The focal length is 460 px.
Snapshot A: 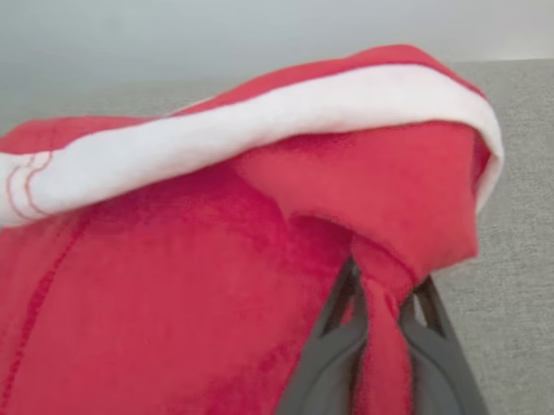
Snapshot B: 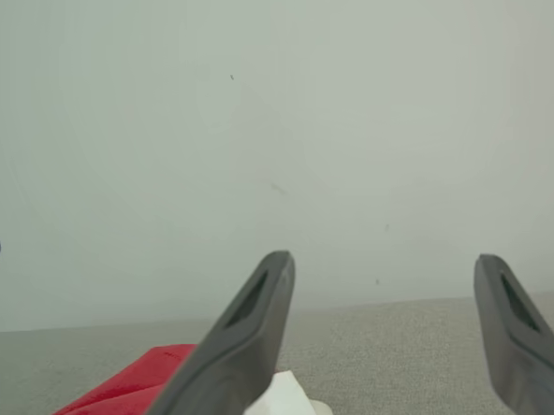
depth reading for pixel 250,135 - 70.6 centimeters
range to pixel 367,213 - 67.6 centimeters
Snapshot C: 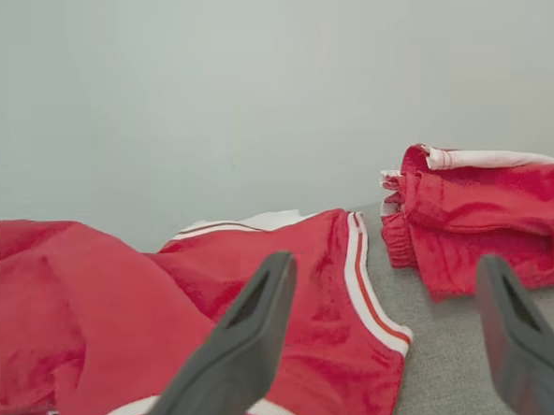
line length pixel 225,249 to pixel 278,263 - 28.3 centimeters
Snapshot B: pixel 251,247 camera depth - 75.3 centimeters
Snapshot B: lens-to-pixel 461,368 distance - 31.0 centimeters
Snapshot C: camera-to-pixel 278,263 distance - 11.1 centimeters
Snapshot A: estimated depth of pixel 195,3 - 49.0 centimeters
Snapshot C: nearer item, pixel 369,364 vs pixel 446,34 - pixel 369,364
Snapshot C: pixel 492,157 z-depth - 31.7 centimeters
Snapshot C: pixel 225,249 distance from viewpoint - 39.1 centimeters
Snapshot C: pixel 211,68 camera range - 64.8 centimeters
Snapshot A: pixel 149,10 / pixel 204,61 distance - 6.9 centimeters
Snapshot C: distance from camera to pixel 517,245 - 25.0 centimeters
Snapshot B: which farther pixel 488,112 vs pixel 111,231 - pixel 111,231
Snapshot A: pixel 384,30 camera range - 47.9 centimeters
